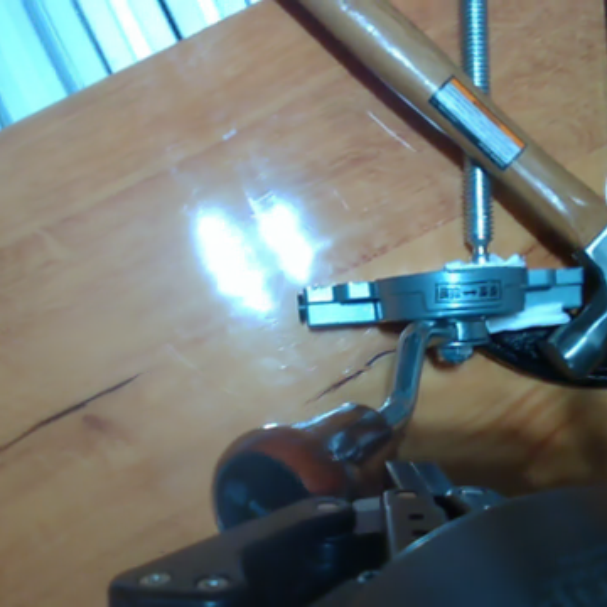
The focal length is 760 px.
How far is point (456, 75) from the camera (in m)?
0.402
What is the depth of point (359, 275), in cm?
44.4
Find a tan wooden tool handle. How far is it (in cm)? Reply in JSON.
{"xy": [397, 51], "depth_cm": 40.3}
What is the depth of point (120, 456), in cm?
44.5
